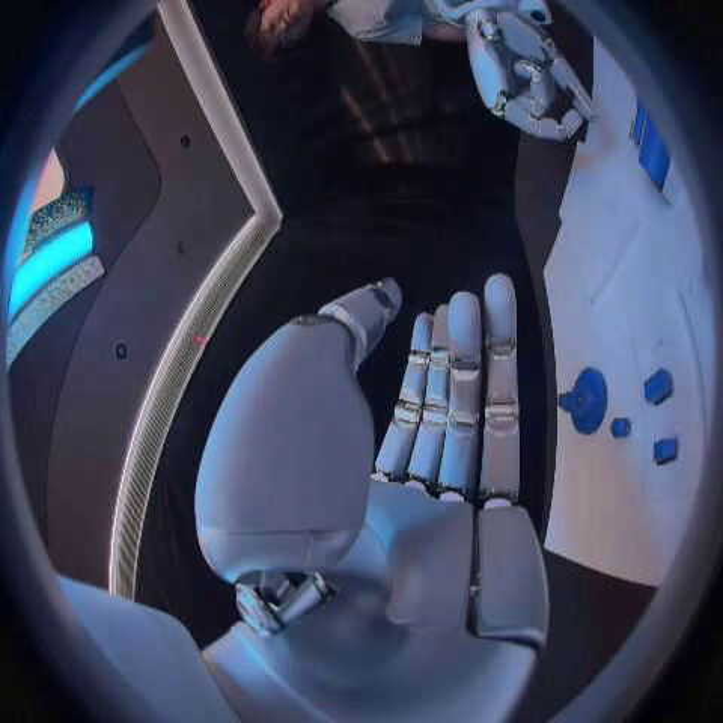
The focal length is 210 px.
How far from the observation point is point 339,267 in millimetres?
985

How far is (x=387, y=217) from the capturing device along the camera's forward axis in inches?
39.60

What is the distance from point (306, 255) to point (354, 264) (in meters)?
0.350

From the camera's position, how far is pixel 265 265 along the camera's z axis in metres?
1.224

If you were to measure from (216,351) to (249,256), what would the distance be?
588 mm

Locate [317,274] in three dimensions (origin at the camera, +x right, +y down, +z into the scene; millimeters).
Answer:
(-246, -357, 1020)

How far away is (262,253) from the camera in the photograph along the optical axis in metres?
1.303

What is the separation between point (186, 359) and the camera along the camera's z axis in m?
1.033

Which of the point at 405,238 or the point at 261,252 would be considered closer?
the point at 405,238

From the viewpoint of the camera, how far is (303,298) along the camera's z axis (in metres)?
0.986

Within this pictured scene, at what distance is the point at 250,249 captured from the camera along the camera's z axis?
1259 mm

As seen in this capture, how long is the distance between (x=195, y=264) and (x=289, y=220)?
727 mm

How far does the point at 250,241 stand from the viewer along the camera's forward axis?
1.251 m

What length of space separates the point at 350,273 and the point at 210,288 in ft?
3.156

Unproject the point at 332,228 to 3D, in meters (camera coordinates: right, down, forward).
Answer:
(-0.194, -0.637, 1.133)

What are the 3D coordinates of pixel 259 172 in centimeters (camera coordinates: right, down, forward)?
(-74.0, -106.5, 111.5)

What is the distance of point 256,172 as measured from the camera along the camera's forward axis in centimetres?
110.9

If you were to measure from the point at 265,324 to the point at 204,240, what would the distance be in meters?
0.706

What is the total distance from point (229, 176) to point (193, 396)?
46.80 inches

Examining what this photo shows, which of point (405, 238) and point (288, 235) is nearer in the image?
point (405, 238)
